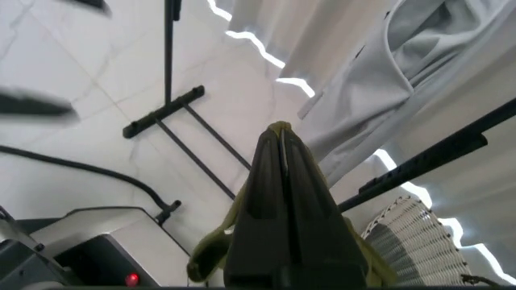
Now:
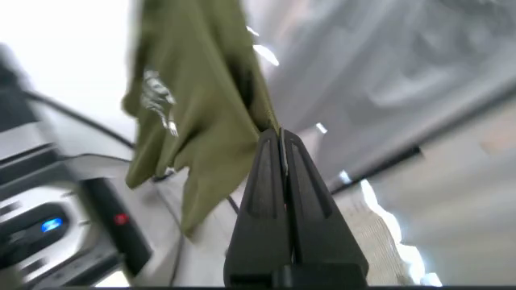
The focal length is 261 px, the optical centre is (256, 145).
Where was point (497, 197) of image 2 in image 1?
out of view
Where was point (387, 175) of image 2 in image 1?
hidden
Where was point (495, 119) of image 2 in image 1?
out of view
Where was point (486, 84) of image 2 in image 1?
out of view
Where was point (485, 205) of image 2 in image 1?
out of view
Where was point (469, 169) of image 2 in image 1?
out of view
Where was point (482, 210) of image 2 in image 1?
out of view
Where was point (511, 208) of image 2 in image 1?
out of view
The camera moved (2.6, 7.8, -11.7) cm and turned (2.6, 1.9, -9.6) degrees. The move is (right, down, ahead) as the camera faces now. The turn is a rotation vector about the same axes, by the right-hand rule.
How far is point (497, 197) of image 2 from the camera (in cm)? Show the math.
In image 1: out of view, so can't triangulate
Depth by eye ≈ 99.6 cm
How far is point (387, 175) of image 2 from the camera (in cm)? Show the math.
In image 1: hidden, so can't triangulate
Depth by eye ≈ 129.8 cm
